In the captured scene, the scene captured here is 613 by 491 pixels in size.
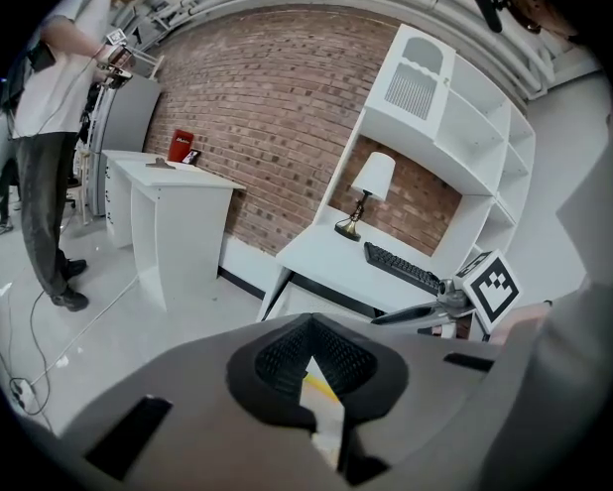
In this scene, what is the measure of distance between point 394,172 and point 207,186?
0.995m

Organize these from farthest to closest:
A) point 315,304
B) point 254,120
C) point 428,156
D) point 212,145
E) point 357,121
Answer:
point 212,145
point 254,120
point 428,156
point 357,121
point 315,304

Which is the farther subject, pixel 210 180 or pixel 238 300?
pixel 238 300

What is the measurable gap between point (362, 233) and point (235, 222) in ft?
2.818

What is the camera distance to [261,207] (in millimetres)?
950

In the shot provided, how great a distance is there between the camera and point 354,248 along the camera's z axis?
0.521 meters

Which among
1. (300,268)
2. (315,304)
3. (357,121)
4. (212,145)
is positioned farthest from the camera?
(212,145)

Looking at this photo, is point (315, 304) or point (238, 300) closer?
point (315, 304)

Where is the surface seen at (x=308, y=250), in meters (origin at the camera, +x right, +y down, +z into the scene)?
(0.006, 0.012, 0.346)

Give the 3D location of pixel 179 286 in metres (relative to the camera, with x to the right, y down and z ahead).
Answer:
(-0.737, 0.239, 0.706)

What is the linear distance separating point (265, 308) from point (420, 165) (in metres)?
1.021

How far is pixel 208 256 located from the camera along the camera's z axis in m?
0.888

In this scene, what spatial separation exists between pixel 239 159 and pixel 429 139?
1.053 meters

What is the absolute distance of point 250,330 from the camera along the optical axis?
7.9 centimetres

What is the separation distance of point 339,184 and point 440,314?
2.638 ft

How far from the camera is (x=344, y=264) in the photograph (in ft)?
1.151

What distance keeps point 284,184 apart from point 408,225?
79.5cm

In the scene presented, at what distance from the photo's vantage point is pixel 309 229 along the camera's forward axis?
0.516m

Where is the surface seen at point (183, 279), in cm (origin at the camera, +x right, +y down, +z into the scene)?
(-71.6, 20.1, 73.0)

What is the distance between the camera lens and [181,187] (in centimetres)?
49.5

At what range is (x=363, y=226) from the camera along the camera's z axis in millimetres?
766

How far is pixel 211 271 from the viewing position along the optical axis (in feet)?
3.244

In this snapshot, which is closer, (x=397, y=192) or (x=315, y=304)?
(x=315, y=304)
